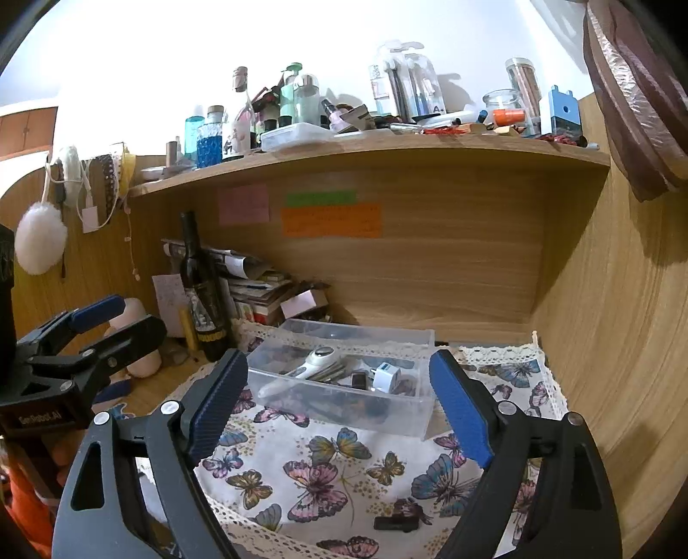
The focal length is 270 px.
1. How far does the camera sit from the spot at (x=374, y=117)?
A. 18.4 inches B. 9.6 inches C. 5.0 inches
B.
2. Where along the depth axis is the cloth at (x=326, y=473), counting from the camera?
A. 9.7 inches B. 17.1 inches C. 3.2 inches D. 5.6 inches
A.
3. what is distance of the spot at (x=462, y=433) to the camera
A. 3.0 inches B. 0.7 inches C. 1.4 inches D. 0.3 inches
A.
